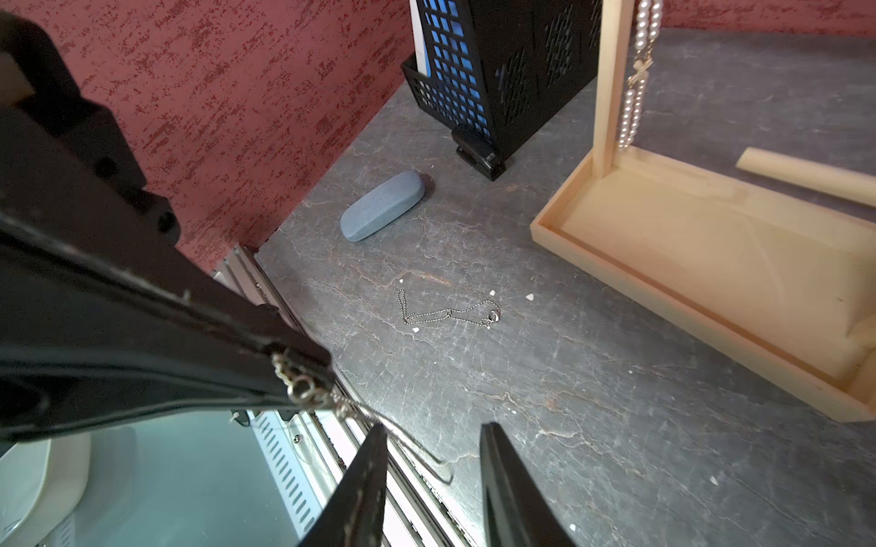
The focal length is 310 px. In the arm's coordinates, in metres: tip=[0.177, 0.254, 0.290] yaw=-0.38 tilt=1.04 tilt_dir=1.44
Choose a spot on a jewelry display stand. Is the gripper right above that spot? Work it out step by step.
Jewelry display stand: pixel (749, 265)
Where the gripper would land: (535, 456)
Error right in the picture ≈ 0.237 m
Error up in the picture ≈ 0.161 m
Picture right, in the arm's axes = (cos(yaw), sin(yaw)) = (cos(-0.38), sin(-0.38)) = (0.929, -0.371)
Picture up, in the arm's axes = (-sin(yaw), cos(yaw)) = (0.371, 0.929)
Move = error right · picture right + error up · picture up = 0.237 · (0.929, -0.371) + 0.161 · (0.371, 0.929) = (0.280, 0.062) m
Goal = tip + move = (0.177, 0.254) + (0.280, 0.062) = (0.457, 0.316) m
Distance to move = √(0.280² + 0.062²) = 0.287 m
Lined up (within 0.02 m)? 0.287 ≥ 0.02, so no
